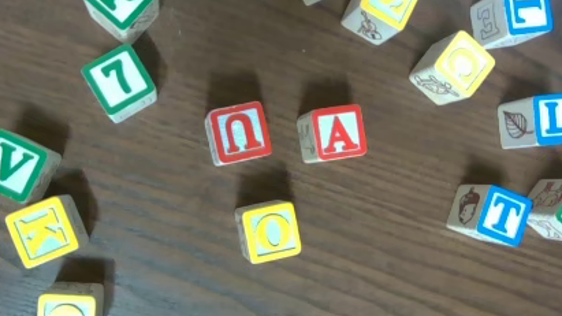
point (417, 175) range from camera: 303mm.
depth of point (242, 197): 274mm.
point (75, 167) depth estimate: 249mm.
